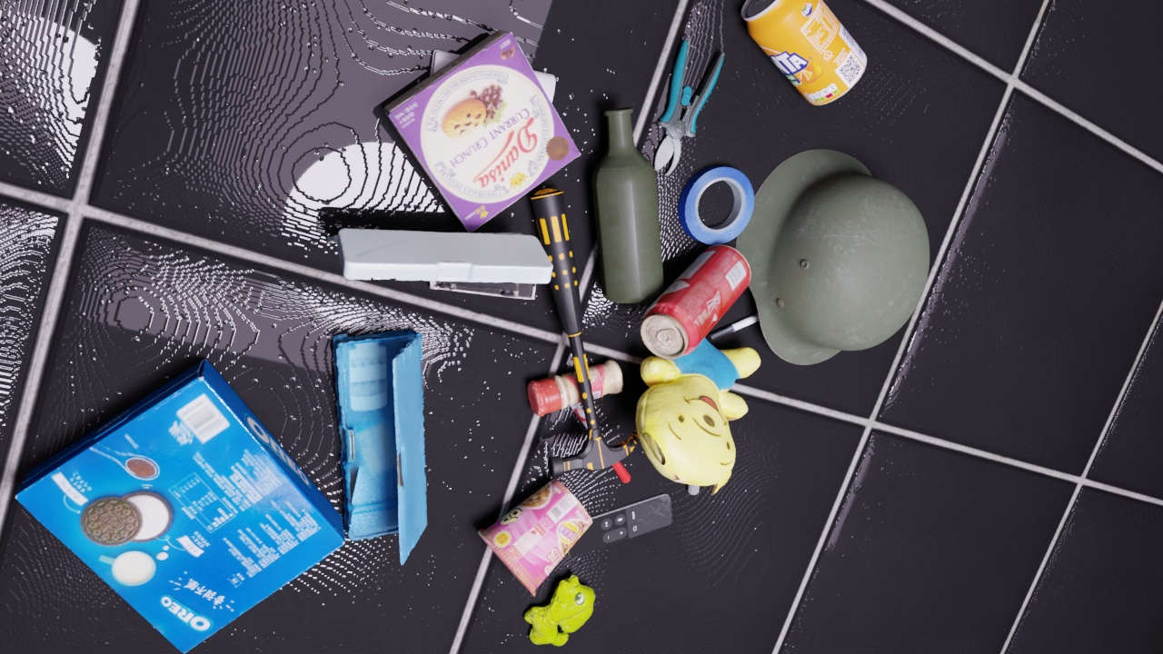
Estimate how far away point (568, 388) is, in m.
0.944
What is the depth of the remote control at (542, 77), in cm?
85.0
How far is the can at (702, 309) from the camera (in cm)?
93.9
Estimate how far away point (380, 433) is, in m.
0.821
